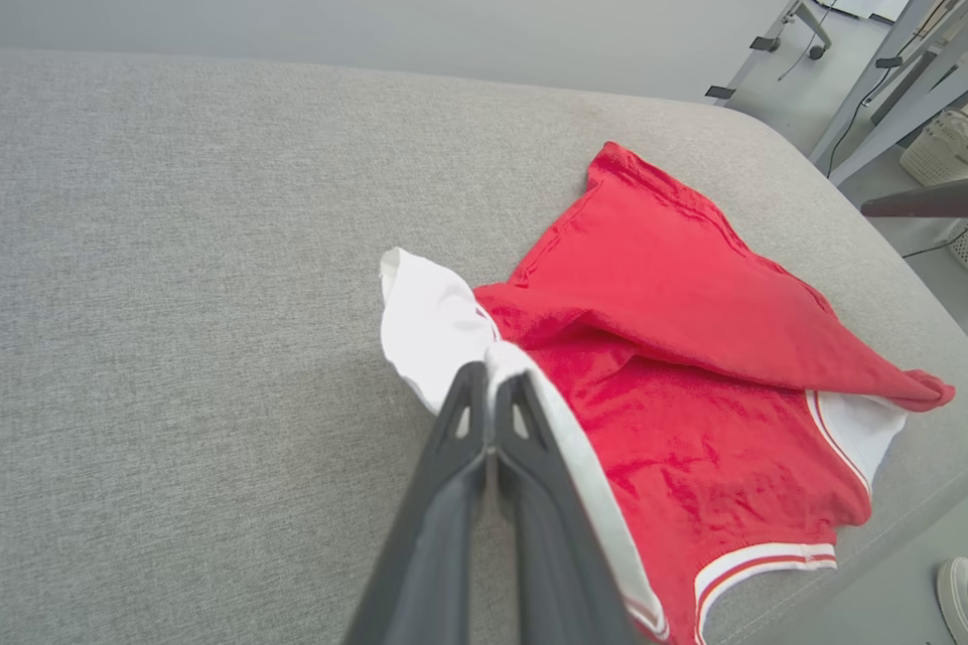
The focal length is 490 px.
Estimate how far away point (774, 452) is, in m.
0.306
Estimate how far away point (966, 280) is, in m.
1.529
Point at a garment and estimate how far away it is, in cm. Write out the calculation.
Pixel: (735, 401)
Opposite edges: (539, 241), (832, 545)
Size in pixels = √((832 − 539)² + (545 − 241)²) = 422 px
Real size ≈ 27.1 cm
Depth = focal length × real size / size in pixels = 490 × 27.1 / 422 = 31.5 cm
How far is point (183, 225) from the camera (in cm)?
26.2
